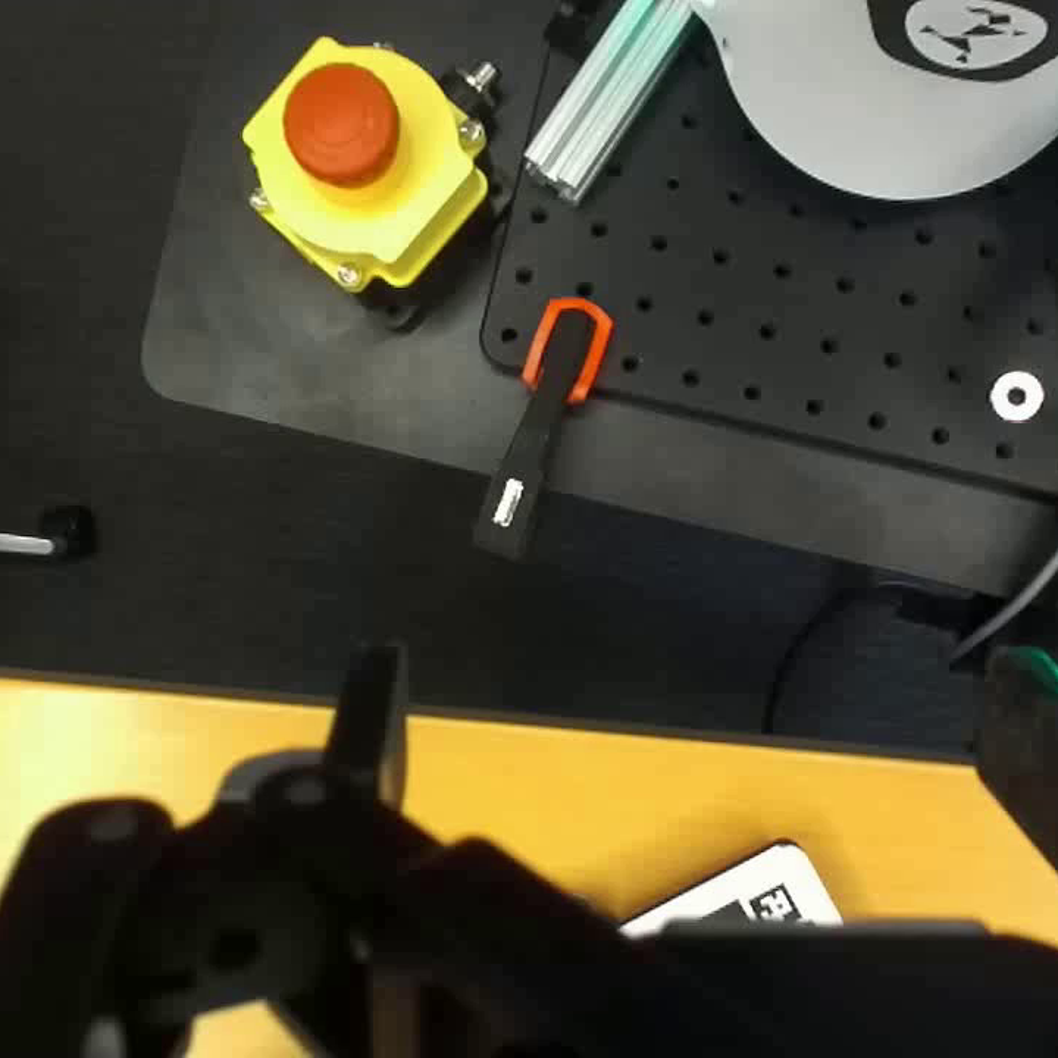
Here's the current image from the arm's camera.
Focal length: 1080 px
### How wide must the gripper open to fit around the red button @ (x=343, y=127)? Tell me briefly.
For the red button @ (x=343, y=127), the width is 3.8 centimeters.

### how far away is the yellow box @ (x=409, y=177) from the camera in this shot
Answer in a sentence.
From the lens, the yellow box @ (x=409, y=177) is about 37.9 centimeters away.

### Could you tell me how far apart the yellow box @ (x=409, y=177) and the red button @ (x=343, y=127) really are? Answer in a sentence.
The direct distance between the yellow box @ (x=409, y=177) and the red button @ (x=343, y=127) works out to 3.4 centimeters.

